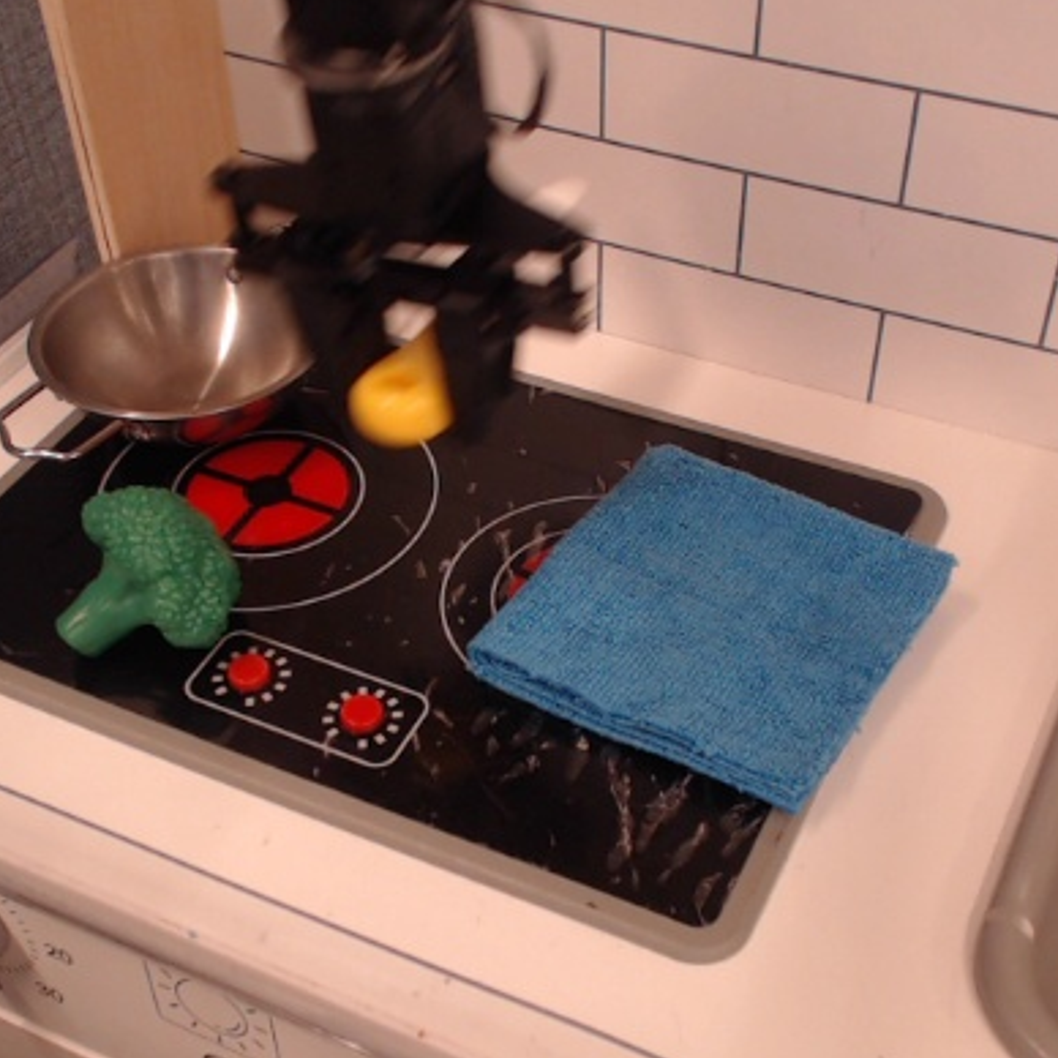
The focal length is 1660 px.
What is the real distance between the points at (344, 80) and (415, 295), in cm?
7.0
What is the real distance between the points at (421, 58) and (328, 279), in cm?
7.2
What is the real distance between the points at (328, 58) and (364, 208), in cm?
4.0
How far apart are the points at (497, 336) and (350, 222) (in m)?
0.05
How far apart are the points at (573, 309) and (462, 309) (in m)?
0.03
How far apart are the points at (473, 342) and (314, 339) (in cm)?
4.8
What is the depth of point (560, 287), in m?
0.42
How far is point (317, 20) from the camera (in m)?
0.38
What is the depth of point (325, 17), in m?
0.37
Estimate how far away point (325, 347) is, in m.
0.45
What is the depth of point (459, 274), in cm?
42.2
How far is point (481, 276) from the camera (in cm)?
41.9
